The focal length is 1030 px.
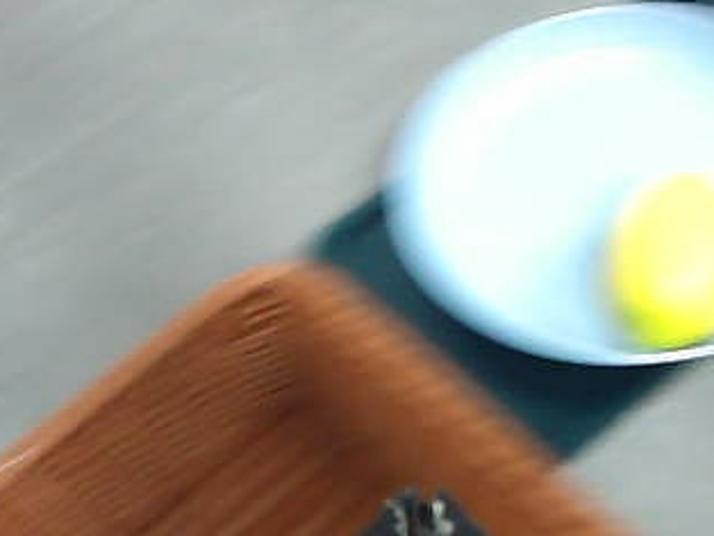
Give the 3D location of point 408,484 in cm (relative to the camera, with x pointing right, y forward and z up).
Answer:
(2.1, 41.1, -8.8)

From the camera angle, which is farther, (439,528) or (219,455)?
(219,455)

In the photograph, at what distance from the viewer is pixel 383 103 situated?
0.550 m

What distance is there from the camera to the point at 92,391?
410 mm

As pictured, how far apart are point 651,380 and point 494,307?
0.245 ft

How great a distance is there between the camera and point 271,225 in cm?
51.9

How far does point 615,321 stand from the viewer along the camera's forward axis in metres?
0.444

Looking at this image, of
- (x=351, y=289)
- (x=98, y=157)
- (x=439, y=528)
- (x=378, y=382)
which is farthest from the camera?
(x=98, y=157)

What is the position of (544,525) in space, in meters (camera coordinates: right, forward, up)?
(0.065, 0.349, -0.089)

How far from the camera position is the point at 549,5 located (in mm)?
566

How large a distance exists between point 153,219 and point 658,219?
25.7 cm

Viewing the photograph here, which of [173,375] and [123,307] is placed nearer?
[173,375]

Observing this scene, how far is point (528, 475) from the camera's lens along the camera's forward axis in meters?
0.351

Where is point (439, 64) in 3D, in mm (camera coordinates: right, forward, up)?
(45, 558, 109)

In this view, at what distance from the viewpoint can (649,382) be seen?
429 mm

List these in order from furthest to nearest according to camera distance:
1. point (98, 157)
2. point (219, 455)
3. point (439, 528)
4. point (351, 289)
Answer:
1. point (98, 157)
2. point (351, 289)
3. point (219, 455)
4. point (439, 528)

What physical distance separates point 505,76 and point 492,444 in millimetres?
230

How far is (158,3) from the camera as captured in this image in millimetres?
631

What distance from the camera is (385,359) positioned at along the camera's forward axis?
389 millimetres

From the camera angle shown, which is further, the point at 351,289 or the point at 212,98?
the point at 212,98

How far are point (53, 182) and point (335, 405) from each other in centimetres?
22.8

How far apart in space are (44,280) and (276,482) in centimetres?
17.8

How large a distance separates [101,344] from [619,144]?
10.52 inches
